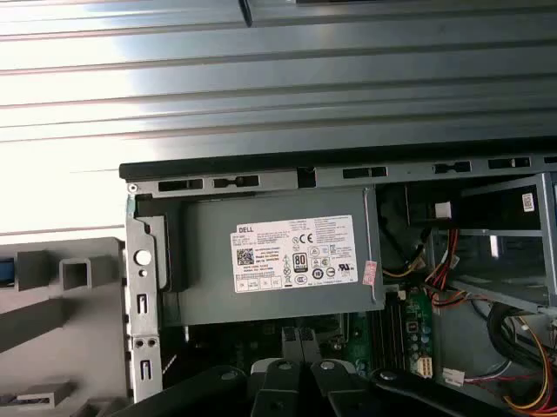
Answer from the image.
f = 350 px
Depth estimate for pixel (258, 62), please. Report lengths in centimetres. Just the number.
38.5

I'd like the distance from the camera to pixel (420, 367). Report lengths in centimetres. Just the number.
34.4

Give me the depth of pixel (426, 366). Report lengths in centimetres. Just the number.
34.3

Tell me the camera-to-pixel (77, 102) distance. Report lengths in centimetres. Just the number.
37.8

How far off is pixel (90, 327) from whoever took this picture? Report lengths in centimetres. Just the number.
36.2

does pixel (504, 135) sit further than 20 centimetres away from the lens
yes

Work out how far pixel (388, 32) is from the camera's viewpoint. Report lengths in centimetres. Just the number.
39.0

